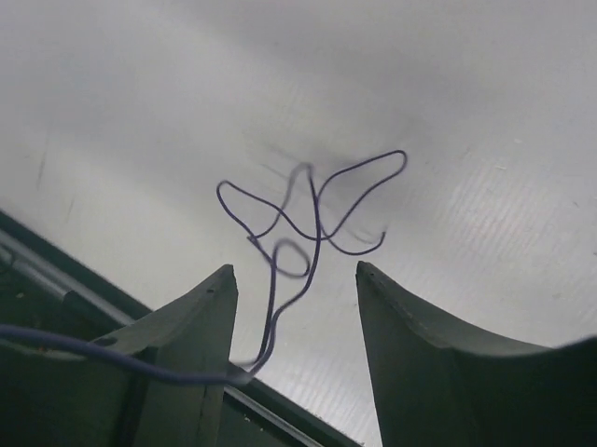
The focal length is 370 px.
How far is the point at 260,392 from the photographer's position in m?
0.30

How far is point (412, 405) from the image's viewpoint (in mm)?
79

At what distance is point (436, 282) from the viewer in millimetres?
238

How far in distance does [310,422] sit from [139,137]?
0.864ft

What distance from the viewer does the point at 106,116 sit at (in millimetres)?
291

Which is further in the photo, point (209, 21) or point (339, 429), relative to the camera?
point (339, 429)

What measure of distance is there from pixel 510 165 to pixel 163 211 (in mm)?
247

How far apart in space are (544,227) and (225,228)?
0.693 ft

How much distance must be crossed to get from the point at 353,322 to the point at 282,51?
0.632ft

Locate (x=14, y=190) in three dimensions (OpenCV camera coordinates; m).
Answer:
(-0.267, -0.036, 0.337)

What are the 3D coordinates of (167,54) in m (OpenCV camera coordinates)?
(-0.097, -0.128, 0.265)

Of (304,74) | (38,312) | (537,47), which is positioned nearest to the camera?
(537,47)

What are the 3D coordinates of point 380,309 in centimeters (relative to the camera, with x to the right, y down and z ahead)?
(2.4, 2.4, 10.9)

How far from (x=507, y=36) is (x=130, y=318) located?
1.151 ft

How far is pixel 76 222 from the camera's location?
1.053 feet

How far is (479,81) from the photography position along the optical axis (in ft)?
0.69

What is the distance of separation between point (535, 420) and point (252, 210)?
236 millimetres

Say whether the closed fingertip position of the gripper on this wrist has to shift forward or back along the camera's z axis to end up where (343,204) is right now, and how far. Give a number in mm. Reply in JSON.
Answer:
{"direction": "forward", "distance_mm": 97}

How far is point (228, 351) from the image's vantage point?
0.418ft

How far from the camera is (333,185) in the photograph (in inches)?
9.70

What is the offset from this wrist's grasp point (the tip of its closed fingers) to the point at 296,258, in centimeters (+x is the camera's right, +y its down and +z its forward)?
(-0.1, 0.4, 11.5)

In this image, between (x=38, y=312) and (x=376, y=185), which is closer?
(x=376, y=185)

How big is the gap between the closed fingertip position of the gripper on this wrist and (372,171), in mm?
114

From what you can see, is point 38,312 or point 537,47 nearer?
point 537,47

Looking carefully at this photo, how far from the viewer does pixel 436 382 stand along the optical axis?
0.212 ft

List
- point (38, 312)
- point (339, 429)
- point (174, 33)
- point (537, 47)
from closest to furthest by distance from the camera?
point (537, 47)
point (174, 33)
point (339, 429)
point (38, 312)

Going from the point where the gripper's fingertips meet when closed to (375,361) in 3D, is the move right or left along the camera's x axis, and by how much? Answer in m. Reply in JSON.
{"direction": "right", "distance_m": 0.026}
